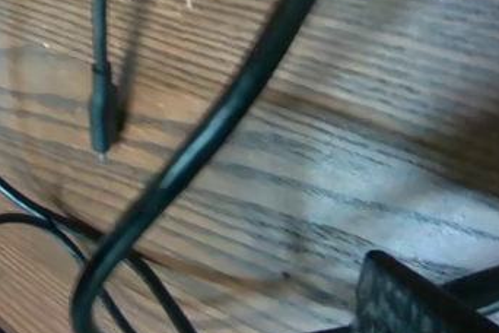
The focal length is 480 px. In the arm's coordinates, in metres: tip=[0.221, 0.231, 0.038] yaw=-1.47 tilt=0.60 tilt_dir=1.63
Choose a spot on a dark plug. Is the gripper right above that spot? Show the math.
Dark plug: pixel (102, 105)
Spot straight below the gripper: (282, 163)
Offset right in the image ≈ -0.063 m
Offset up in the image ≈ 0.003 m
Image right, in the arm's axes = (cos(yaw), sin(yaw)) = (cos(-1.47), sin(-1.47)) = (0.101, -0.995)
Image up, in the arm's axes = (-sin(yaw), cos(yaw)) = (0.995, 0.101)
Move = offset right × image right + offset up × image up = -0.063 × (0.101, -0.995) + 0.003 × (0.995, 0.101) = (-0.003, 0.063) m
Target = tip + move = (0.221, 0.231) + (-0.003, 0.063) = (0.218, 0.294) m
Distance to move = √((-0.003)² + 0.063²) = 0.063 m
Lined up (within 0.02 m)? 0.063 ≥ 0.02, so no
